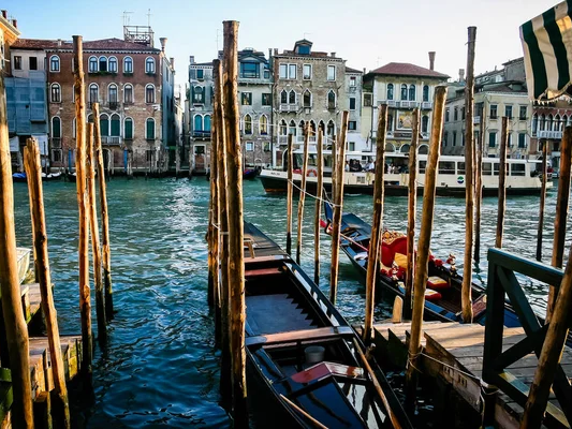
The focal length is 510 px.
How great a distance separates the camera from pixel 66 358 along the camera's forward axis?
14.7ft

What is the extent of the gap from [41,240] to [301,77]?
102 ft

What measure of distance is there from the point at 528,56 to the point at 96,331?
565 centimetres

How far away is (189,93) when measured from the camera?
3345cm

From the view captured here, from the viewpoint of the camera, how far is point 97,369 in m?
5.29

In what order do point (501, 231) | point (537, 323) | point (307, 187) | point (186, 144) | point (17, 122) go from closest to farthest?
point (537, 323) < point (501, 231) < point (307, 187) < point (17, 122) < point (186, 144)

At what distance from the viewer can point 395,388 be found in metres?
4.94

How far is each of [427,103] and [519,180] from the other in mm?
11275

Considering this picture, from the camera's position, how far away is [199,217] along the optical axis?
55.3 feet

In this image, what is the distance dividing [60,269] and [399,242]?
6053 mm

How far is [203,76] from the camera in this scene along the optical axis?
33.1 meters

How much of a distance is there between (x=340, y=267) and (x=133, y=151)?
2656cm

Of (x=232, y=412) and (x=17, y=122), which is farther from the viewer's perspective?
(x=17, y=122)

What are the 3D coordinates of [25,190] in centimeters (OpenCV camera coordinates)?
(-1292, -120, 2500)

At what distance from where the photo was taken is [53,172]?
103 feet

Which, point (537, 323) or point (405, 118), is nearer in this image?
point (537, 323)

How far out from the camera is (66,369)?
4.48m

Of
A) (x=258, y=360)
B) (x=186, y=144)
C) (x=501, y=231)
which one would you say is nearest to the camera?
(x=258, y=360)

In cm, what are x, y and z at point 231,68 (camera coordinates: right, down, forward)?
(-37, -98, 339)

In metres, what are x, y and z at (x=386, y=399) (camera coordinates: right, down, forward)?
(0.71, 1.30, 3.59)

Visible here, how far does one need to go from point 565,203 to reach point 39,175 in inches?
201

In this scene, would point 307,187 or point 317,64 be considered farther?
point 317,64

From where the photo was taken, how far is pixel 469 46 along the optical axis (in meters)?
5.79
